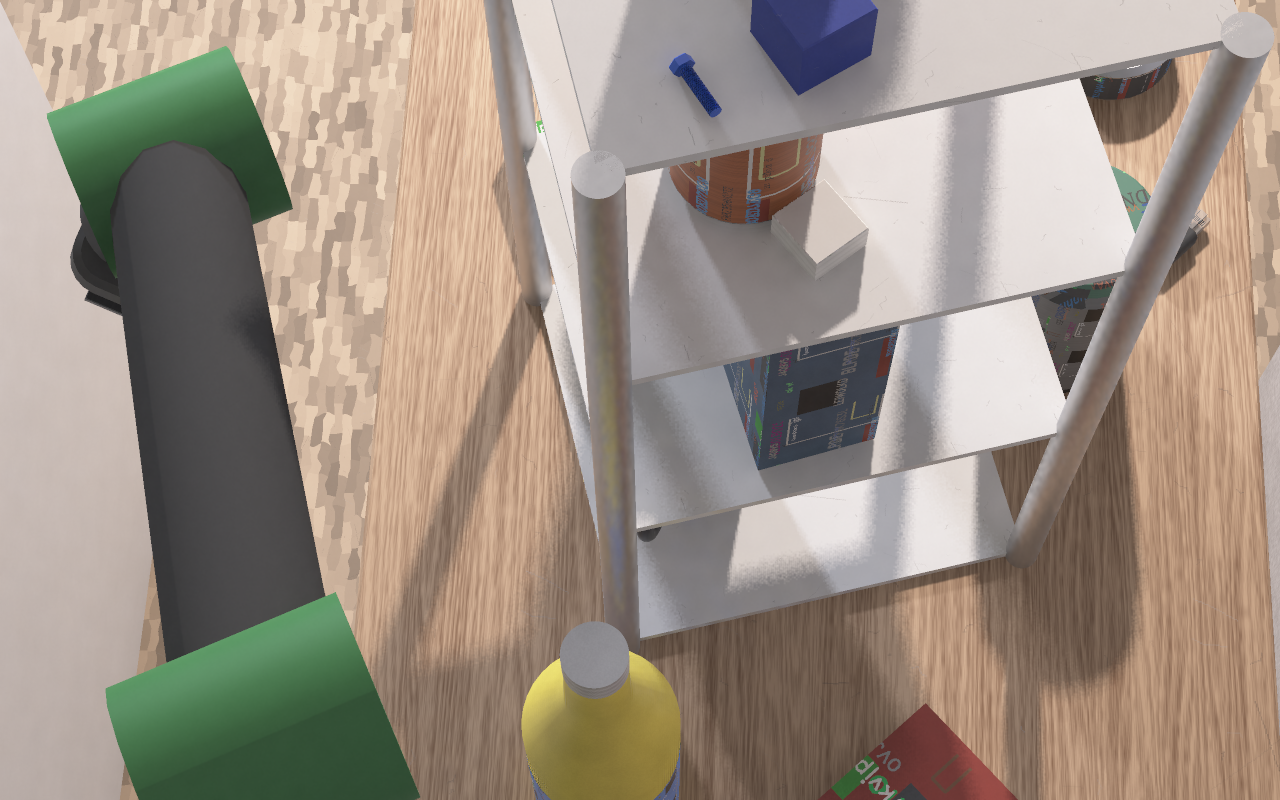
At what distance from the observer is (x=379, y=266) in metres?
2.29

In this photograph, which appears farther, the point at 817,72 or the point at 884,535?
the point at 884,535

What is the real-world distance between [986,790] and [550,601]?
266mm

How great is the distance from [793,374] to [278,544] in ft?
1.04

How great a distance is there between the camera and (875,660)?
4.310ft

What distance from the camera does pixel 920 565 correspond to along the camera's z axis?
1.33 m

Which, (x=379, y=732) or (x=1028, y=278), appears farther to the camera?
(x=1028, y=278)

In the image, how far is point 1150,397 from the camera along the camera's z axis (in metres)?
1.37

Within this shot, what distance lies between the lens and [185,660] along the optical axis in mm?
765

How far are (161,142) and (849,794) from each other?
0.54 meters

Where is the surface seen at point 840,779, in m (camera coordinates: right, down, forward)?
(0.109, 0.207, 1.269)

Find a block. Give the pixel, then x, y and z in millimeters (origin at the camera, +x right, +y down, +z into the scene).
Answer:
[819,230], at (75, -71, 980)

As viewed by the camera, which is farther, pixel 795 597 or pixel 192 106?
pixel 795 597

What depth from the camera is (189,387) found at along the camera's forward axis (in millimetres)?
858

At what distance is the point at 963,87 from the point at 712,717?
57.2cm

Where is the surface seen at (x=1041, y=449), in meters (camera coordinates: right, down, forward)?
(0.235, 0.029, 1.362)

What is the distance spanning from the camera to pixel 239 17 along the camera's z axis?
94.46 inches

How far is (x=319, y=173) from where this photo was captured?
2.33m
